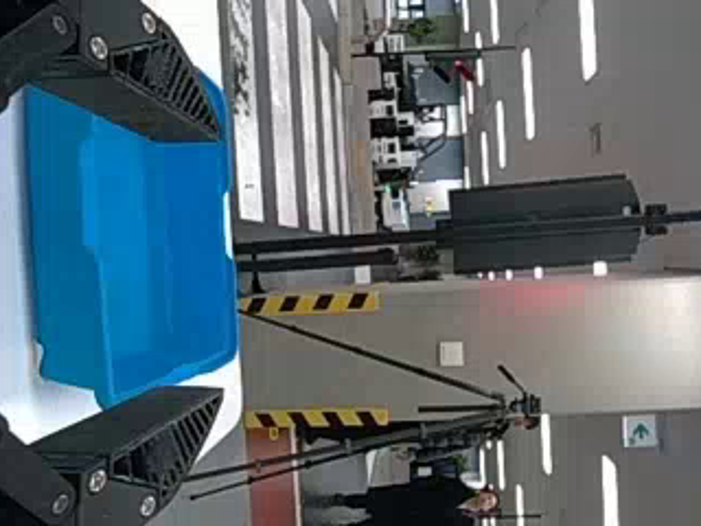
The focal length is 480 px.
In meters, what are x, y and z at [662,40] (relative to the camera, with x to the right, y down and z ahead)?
(2.138, -1.529, 3.058)

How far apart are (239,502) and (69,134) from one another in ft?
8.66

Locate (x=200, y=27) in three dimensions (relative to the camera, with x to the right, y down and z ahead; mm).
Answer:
(-215, -341, 702)

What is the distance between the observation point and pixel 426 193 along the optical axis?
750.2 centimetres

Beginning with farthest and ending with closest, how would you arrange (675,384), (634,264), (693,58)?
(634,264) > (693,58) > (675,384)

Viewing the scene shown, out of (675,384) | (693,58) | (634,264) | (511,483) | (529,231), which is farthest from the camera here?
(511,483)

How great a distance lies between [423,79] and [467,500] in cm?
600.3

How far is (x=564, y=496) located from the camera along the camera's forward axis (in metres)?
5.63

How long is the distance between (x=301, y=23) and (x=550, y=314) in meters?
3.61

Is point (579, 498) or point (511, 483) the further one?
point (511, 483)

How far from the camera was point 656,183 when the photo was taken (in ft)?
10.56

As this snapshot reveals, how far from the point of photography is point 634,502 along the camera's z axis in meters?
3.72

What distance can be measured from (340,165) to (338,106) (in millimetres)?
841

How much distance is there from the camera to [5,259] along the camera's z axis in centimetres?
36.7

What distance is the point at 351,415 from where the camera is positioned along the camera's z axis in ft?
8.55

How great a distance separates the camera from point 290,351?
8.790ft

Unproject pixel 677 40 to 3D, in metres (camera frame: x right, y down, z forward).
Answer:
(2.113, -1.440, 2.872)

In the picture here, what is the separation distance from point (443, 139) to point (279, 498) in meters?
5.86

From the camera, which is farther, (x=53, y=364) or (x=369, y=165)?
(x=369, y=165)

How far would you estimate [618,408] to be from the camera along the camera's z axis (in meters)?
2.39

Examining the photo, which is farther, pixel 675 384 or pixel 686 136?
pixel 686 136

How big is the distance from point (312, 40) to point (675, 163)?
143.22 inches

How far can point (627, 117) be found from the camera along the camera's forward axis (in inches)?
143.66
